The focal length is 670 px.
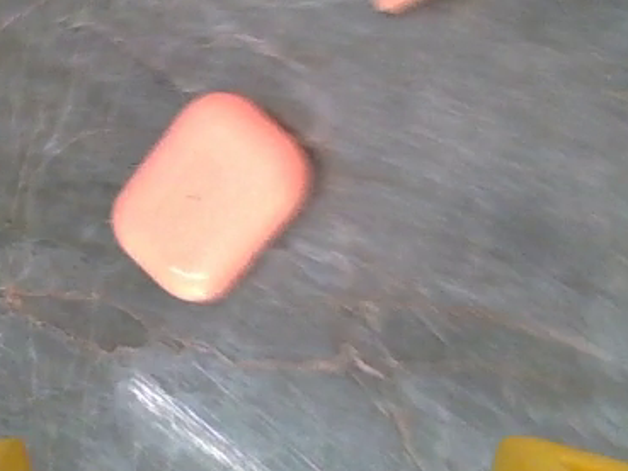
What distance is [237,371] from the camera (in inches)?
8.32

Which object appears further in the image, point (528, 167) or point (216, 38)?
point (216, 38)

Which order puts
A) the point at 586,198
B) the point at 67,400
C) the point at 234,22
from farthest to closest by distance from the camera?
the point at 67,400 > the point at 234,22 > the point at 586,198

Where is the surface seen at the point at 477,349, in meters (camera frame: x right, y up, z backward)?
(0.046, -0.032, -0.193)

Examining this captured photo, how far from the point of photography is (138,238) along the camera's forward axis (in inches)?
7.75

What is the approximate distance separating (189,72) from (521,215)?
11.0cm

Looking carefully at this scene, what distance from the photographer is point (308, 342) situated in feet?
0.673

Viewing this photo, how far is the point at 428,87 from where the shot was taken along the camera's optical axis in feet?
0.634

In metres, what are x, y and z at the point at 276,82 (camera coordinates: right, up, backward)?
(-0.012, 0.047, -0.204)

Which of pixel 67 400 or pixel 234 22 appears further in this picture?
pixel 67 400

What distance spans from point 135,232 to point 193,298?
2.7 centimetres

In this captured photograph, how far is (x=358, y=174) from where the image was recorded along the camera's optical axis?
7.85 inches

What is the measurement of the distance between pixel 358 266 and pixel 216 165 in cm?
5.1

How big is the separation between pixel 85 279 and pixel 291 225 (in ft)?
0.251

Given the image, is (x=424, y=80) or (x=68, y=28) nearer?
(x=424, y=80)

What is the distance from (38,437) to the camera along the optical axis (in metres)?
0.231

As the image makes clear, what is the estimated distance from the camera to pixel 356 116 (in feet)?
0.652

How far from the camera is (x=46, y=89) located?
22.5 centimetres

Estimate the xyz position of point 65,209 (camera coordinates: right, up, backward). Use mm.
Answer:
(-87, 9, -225)

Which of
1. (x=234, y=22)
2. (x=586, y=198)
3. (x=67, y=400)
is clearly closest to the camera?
(x=586, y=198)

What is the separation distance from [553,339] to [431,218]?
0.152 feet

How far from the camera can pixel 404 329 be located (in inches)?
7.78

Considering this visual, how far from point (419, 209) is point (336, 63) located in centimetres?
5.0
